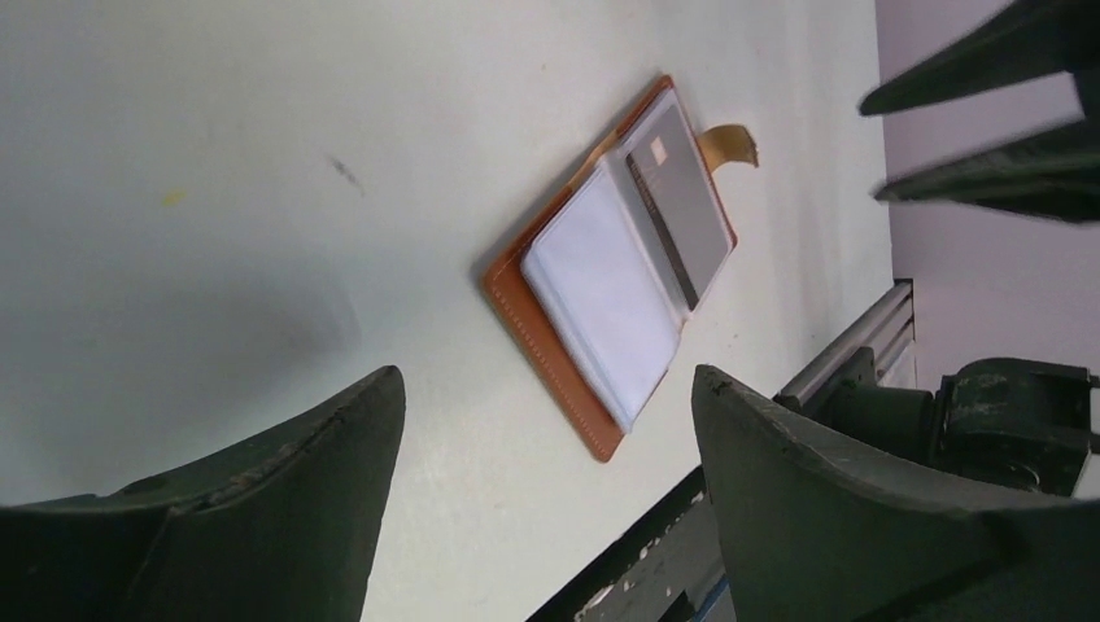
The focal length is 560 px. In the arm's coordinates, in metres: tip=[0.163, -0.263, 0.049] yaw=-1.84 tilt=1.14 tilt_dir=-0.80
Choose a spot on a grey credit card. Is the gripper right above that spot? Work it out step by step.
Grey credit card: at (662, 158)
Going straight down, the gripper lands at: (443, 370)
Error right in the image ≈ 0.109 m
Error up in the image ≈ 0.089 m
Image right, in the arm's axes = (cos(yaw), sin(yaw)) = (cos(-1.84), sin(-1.84)) = (-0.266, -0.964)
Image up, in the arm's axes = (-sin(yaw), cos(yaw)) = (0.964, -0.266)
Move = error right × image right + error up × image up = 0.109 × (-0.266, -0.964) + 0.089 × (0.964, -0.266) = (0.057, -0.129) m
Goal = tip + move = (0.163, -0.263) + (0.057, -0.129) = (0.220, -0.392) m
Distance to move = √(0.057² + (-0.129)²) = 0.141 m
Lined up (within 0.02 m)? 0.141 ≥ 0.02, so no
